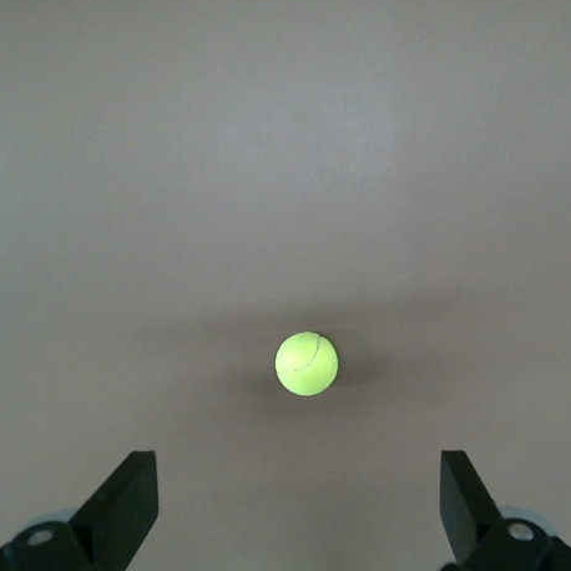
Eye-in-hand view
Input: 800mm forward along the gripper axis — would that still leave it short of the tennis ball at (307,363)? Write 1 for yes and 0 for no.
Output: 0
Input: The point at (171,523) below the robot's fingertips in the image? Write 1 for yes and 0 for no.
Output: 1
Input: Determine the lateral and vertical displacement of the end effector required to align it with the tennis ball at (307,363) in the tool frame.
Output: left: 15mm and down: 59mm
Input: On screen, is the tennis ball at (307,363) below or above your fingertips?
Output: above
